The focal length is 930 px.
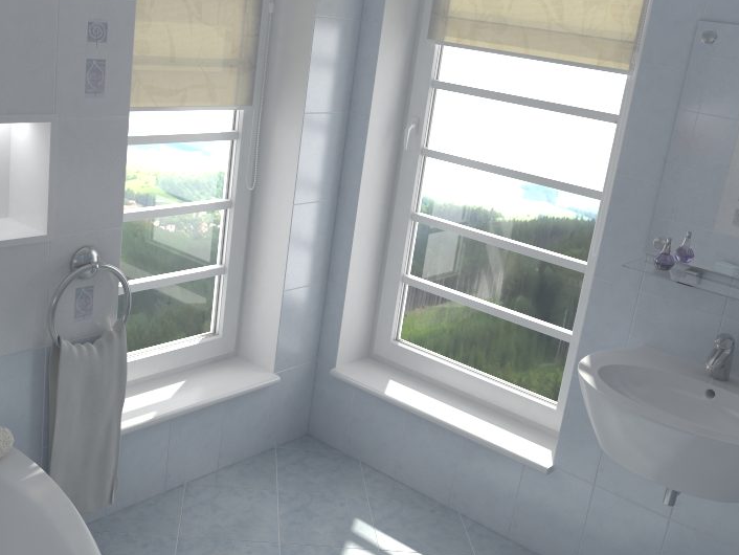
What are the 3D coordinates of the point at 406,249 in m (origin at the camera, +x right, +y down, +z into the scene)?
(0.14, -0.11, 3.64)

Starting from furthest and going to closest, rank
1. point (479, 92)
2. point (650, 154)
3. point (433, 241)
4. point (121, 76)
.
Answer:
point (433, 241) > point (479, 92) > point (650, 154) > point (121, 76)

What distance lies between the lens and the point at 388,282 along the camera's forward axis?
371cm

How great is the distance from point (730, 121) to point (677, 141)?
153 mm

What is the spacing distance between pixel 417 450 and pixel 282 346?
0.64 meters

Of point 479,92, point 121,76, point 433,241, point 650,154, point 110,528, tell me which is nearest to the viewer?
point 121,76

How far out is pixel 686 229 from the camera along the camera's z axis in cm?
275

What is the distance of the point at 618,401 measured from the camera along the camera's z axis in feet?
7.92

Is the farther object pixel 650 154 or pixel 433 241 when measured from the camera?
pixel 433 241

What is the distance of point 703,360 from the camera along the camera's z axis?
2.78 m

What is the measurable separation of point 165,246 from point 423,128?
1.06 metres

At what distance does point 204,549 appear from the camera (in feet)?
9.74

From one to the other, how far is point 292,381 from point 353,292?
0.43 metres

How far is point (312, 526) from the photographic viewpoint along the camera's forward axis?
3.19 metres

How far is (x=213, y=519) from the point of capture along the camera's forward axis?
3136mm

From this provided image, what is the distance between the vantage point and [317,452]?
146 inches

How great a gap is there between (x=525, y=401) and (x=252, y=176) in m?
1.30

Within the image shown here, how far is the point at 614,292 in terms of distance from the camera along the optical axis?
115 inches

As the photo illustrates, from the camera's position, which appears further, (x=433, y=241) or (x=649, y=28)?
(x=433, y=241)

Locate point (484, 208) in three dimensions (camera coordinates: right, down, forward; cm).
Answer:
(42, -25, 341)

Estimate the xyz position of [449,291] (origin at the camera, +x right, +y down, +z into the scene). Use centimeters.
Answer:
(30, 5, 355)

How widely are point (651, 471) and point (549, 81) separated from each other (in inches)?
54.5
